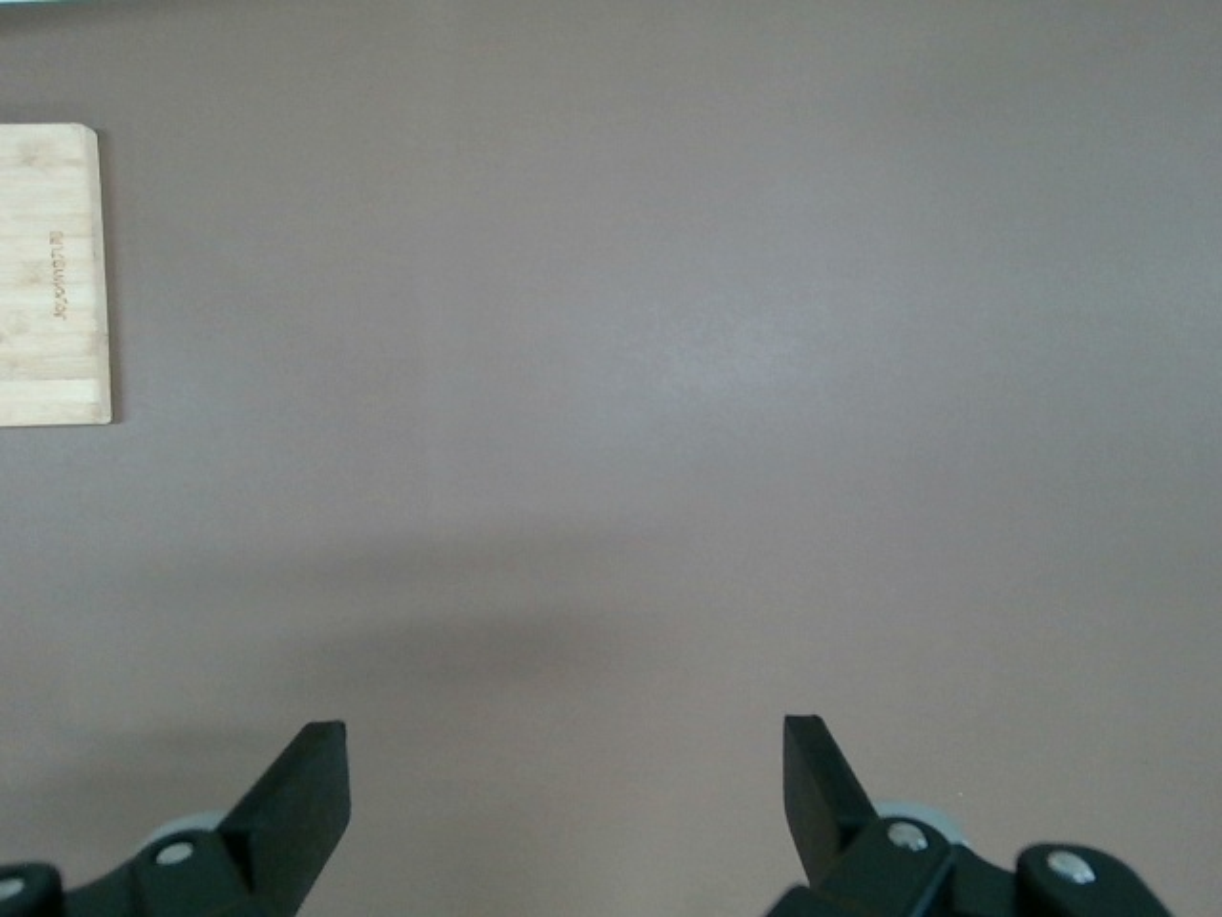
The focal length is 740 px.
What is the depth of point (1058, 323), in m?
0.610
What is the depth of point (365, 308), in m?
0.605
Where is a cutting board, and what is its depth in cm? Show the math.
Position in the image: (52, 266)
Edge pixels: (55, 125), (55, 423)
Span in the image = 423 - 125 = 298 px
Actual span ≈ 23.6 cm
Distance = focal length × actual span / span in the image = 740 × 23.6 / 298 = 58.6 cm
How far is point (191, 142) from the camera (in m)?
0.598
